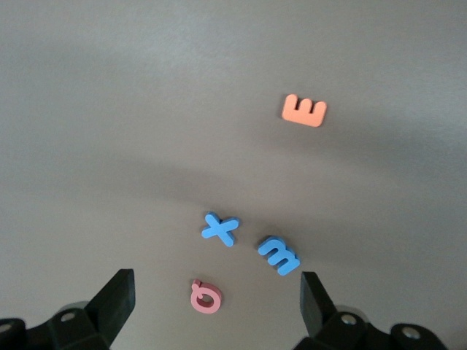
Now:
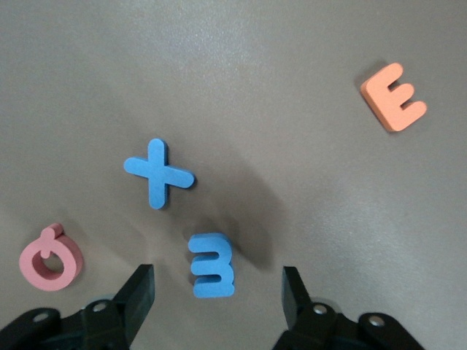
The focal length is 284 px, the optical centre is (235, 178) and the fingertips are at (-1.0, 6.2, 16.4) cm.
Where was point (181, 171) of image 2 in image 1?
[229, 221]
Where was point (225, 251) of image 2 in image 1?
[279, 244]
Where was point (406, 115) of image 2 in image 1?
[316, 114]
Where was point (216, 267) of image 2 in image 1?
[280, 255]
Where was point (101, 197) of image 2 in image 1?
[205, 256]
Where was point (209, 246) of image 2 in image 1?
[269, 247]
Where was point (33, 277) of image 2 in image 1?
[203, 309]
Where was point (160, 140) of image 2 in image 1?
[209, 214]
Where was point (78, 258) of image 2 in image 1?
[217, 291]
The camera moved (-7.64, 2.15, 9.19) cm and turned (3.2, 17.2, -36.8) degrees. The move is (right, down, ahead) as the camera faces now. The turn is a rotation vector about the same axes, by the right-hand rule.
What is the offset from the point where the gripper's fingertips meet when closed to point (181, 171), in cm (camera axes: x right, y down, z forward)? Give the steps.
Match in image 1: (229, 221)
Lens distortion: small
Corrected for the turn = (229, 221) rotated by (-3.2, -17.2, 36.8) degrees = (114, 199)
Disparity in x = 114 - 181 = -67 px
Pixels from centre = 114 - 235 = -121 px
Depth = (focal length × move right - pixels from centre × move ahead) / disparity = (284 × (-7.64) - (-121) × 9.19) / (-67) = (-2169.76 - (-1111.99)) / (-67) = -1057.77 / (-67) = 15.8 cm
Right of the camera = (x - centre x) × depth / focal length = (181 - 235) × 15.8 / 284 = -3.0 cm
Down from the camera = (y - centre y) × depth / focal length = (171 - 178) × 15.8 / 284 = -0.4 cm
Offset = (right, down, depth) - fingertips = (-3.0, -0.4, 15.8) - (-1.0, 6.2, 16.4) = (-2.0, -6.6, -0.6) cm
Would closing now pinch that exact spot? no
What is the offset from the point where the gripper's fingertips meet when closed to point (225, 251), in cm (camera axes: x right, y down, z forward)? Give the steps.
Match in image 1: (279, 244)
Lens distortion: small
Corrected for the turn = (279, 244) rotated by (-3.2, -17.2, 36.8) degrees = (143, 248)
Disparity in x = 143 - 225 = -82 px
Pixels from centre = 143 - 235 = -92 px
Depth = (focal length × move right - pixels from centre × move ahead) / disparity = (284 × (-7.64) - (-92) × 9.19) / (-82) = (-2169.76 - (-845.48)) / (-82) = -1324.28 / (-82) = 16.1 cm
Right of the camera = (x - centre x) × depth / focal length = (225 - 235) × 16.1 / 284 = -0.6 cm
Down from the camera = (y - centre y) × depth / focal length = (251 - 178) × 16.1 / 284 = 4.1 cm
Offset = (right, down, depth) - fingertips = (-0.6, 4.1, 16.1) - (-1.0, 6.2, 16.4) = (0.4, -2.1, -0.3) cm
Would closing now pinch that exact spot? no
